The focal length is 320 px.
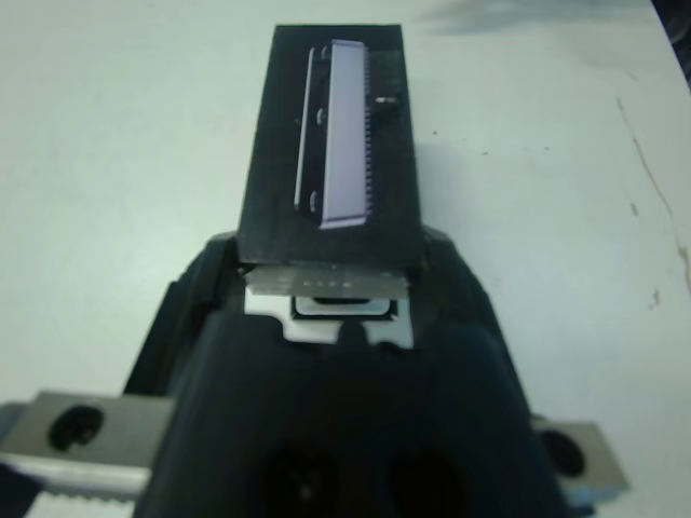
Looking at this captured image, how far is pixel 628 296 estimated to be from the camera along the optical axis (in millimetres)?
164

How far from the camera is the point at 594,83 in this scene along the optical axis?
0.202 m

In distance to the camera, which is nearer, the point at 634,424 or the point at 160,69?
the point at 634,424

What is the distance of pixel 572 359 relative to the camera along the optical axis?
156 millimetres

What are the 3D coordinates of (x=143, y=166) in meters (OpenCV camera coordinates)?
(-0.111, -0.057, 0.193)

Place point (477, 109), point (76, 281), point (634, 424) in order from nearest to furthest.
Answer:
point (634, 424) < point (76, 281) < point (477, 109)

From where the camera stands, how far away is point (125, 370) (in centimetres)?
16.0

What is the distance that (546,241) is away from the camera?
17.4 cm

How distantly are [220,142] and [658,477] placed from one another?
0.939 ft

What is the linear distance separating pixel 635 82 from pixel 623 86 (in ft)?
0.035

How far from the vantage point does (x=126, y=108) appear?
20.7cm

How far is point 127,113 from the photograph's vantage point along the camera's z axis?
0.674ft

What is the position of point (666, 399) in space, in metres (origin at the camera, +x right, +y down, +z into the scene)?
(0.166, 0.068, 0.149)

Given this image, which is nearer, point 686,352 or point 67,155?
point 686,352

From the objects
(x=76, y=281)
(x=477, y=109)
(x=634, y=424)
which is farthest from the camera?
(x=477, y=109)

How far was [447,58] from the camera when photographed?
0.694 feet

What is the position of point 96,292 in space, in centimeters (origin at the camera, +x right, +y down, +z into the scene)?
(-12.4, 1.8, 17.1)

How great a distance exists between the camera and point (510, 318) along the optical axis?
16.3cm

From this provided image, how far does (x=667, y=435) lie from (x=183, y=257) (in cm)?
25.9

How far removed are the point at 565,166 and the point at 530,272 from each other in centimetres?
7.1

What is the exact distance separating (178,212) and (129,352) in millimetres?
79

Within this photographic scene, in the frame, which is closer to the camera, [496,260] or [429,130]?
[496,260]
